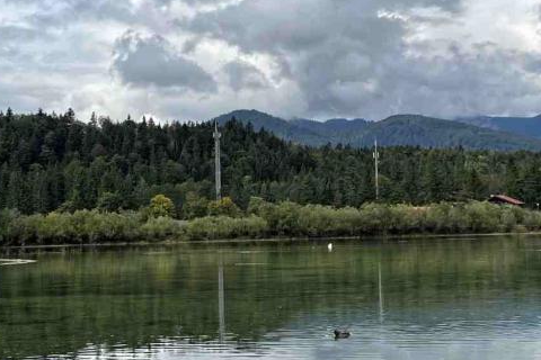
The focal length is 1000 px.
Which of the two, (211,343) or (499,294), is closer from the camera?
(211,343)

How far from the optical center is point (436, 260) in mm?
77807

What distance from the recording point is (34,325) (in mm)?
38942

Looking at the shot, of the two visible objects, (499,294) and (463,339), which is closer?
(463,339)

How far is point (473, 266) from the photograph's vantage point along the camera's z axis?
69.1m

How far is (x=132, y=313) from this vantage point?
42.8 meters

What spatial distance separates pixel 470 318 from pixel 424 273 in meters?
25.1

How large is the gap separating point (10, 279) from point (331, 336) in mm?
38468

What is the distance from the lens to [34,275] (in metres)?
70.7

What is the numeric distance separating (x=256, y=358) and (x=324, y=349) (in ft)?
8.02

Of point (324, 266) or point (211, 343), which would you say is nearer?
point (211, 343)

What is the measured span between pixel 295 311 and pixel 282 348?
431 inches

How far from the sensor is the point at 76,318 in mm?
41100

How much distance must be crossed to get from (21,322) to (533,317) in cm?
2000

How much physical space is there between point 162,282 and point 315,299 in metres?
16.6

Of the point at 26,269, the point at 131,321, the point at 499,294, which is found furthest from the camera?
the point at 26,269

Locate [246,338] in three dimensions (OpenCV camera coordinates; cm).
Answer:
(-81, 529, 3323)

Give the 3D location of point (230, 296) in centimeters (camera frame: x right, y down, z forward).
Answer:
(-197, 575, 4913)

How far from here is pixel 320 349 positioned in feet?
98.5

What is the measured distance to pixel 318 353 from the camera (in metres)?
29.1

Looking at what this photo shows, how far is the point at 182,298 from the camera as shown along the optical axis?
48.9 m

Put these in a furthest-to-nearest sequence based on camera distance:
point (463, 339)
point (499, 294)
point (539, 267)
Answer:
point (539, 267)
point (499, 294)
point (463, 339)

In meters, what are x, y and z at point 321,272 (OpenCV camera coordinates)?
(3.32, 6.08, 65.42)
